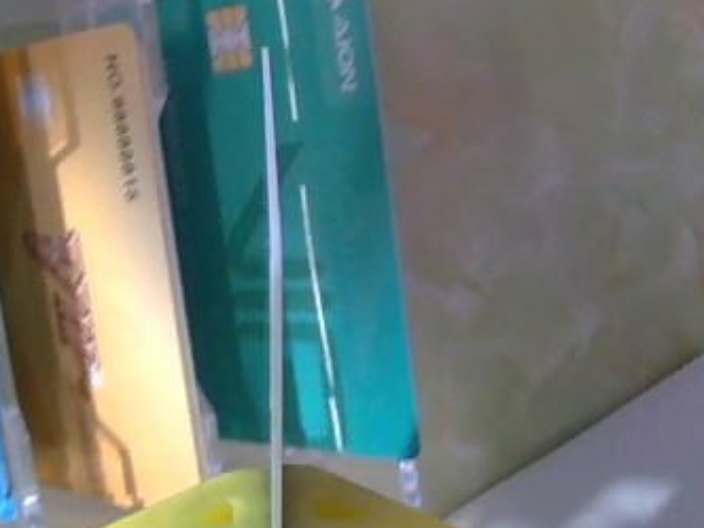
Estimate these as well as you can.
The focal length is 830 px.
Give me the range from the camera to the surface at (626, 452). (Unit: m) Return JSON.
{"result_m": 0.209}
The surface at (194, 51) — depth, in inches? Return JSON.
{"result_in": 5.6}
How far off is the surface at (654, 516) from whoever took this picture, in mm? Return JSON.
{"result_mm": 187}
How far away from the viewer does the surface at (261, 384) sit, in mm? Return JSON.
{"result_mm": 150}
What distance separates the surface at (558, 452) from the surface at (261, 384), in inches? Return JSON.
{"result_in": 4.0}
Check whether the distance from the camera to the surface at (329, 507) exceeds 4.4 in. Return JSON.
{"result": false}
